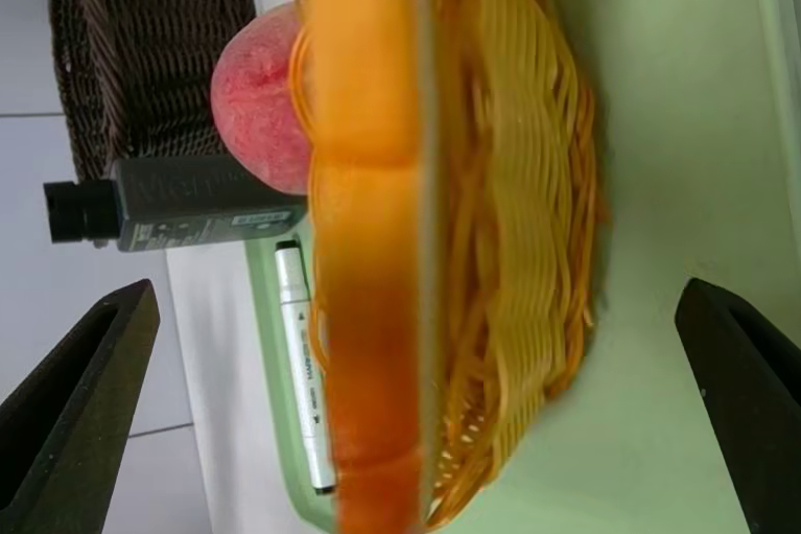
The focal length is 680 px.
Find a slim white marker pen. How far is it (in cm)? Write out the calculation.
Pixel: (305, 397)
Opposite edges: (285, 240), (323, 494)
Size in pixels = sqrt((323 - 285)**2 + (494 - 240)**2) = 257 px
Physical size ~ 15.1 cm
Depth = focal length * physical size / size in pixels = 680 * 15.1 / 257 = 40.0 cm
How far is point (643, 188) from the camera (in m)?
0.173
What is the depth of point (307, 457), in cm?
40.9
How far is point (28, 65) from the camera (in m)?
0.819
